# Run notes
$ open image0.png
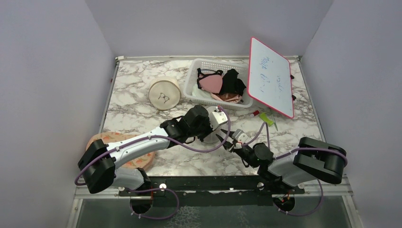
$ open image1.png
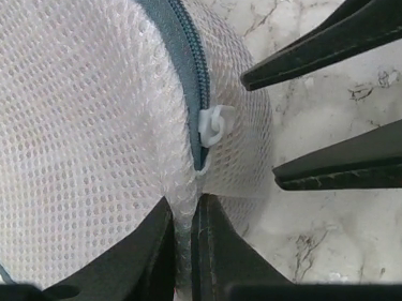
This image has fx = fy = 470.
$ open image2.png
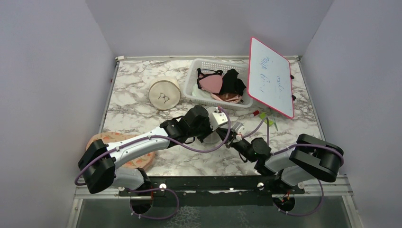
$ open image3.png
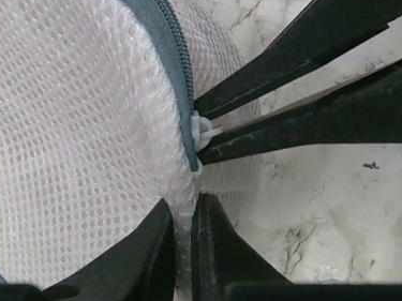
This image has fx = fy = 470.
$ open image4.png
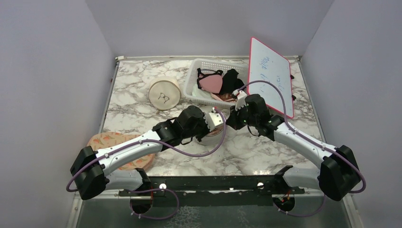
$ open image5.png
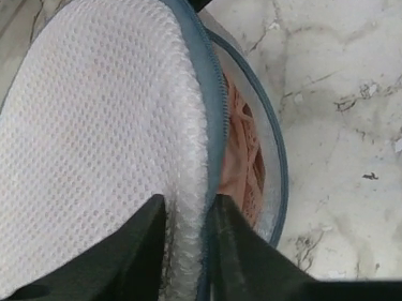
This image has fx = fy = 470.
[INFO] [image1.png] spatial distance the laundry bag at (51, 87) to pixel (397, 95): 18.6 cm
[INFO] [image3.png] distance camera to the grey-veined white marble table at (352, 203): 25.7 cm
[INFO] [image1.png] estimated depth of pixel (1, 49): 16.0 cm
